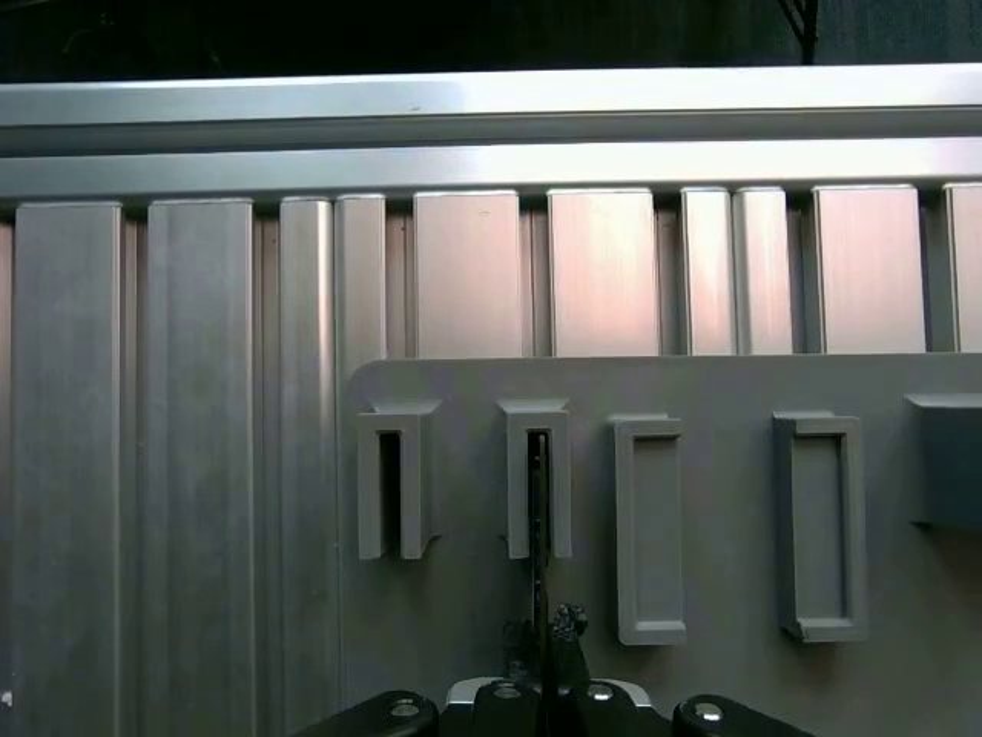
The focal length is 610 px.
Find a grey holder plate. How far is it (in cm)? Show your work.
Position in the image: (721, 386)
Edges: (660, 358), (660, 703)
Size in pixels = 703 − 358 = 345 px
Actual size ≈ 9.6 cm
Depth = focal length × actual size ÷ size in pixels = 610 × 9.6 ÷ 345 = 17.0 cm
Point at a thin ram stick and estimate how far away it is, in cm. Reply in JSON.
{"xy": [537, 499], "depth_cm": 14.8}
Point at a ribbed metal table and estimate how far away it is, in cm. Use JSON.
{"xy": [462, 277], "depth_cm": 17.7}
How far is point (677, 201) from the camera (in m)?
0.182
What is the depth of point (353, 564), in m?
0.170
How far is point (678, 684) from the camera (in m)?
0.168
